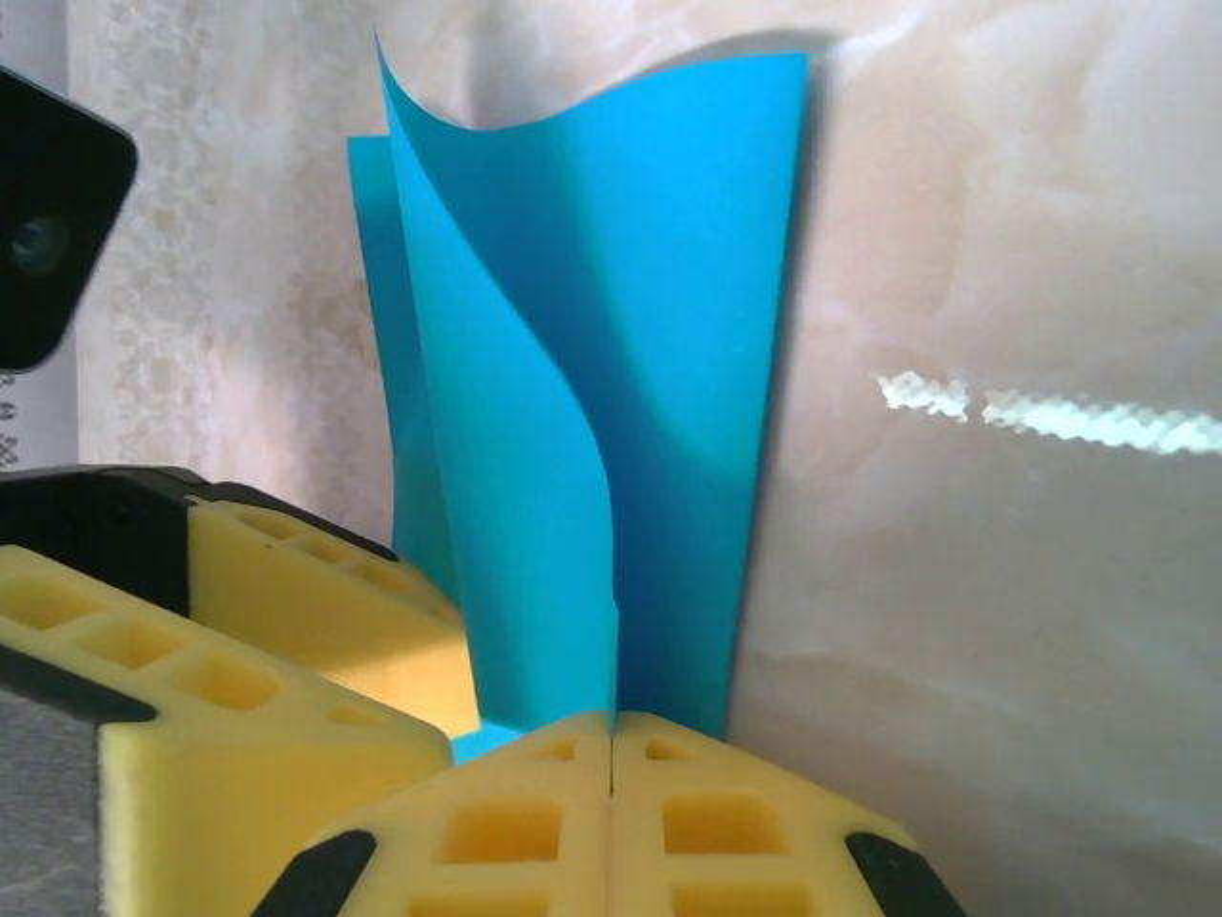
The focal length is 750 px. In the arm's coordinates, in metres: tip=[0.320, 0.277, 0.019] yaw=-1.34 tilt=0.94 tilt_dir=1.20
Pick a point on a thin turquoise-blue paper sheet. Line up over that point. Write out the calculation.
Thin turquoise-blue paper sheet: at (575, 268)
Going straight down, the gripper lands at: (675, 731)
Error right in the image ~ -0.010 m
Error up in the image ~ 0.062 m
Image right, in the arm's axes = (cos(yaw), sin(yaw)) = (cos(-1.34), sin(-1.34)) = (0.229, -0.973)
Image up, in the arm's axes = (-sin(yaw), cos(yaw)) = (0.973, 0.229)
Move = error right * image right + error up * image up = -0.010 * (0.229, -0.973) + 0.062 * (0.973, 0.229) = (0.058, 0.024) m
Goal = tip + move = (0.320, 0.277) + (0.058, 0.024) = (0.378, 0.301) m
Length of the move = sqrt(0.058**2 + 0.024**2) = 0.063 m
Lined up before the move (within 0.02 m)? 0.063 >= 0.02, so no
